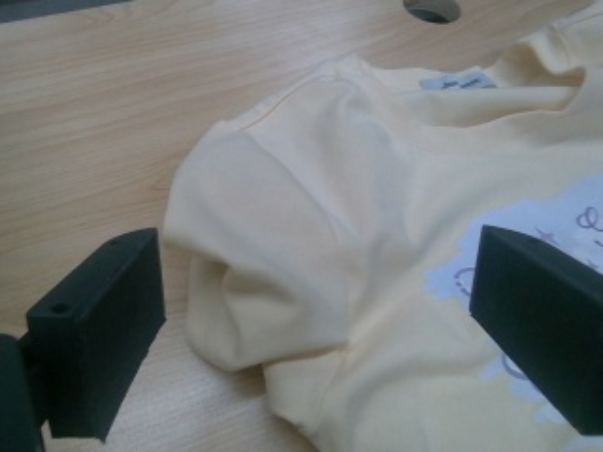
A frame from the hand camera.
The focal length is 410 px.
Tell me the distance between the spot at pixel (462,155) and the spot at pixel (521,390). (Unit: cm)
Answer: 13.7
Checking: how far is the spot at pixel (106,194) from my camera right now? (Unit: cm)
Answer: 21.5
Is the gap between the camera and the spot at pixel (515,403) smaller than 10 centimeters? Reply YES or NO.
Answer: NO.
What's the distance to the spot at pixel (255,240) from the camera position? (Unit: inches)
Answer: 6.7
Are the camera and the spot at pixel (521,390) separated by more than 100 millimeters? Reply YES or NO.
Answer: YES.
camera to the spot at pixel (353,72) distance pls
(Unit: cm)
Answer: 28.3
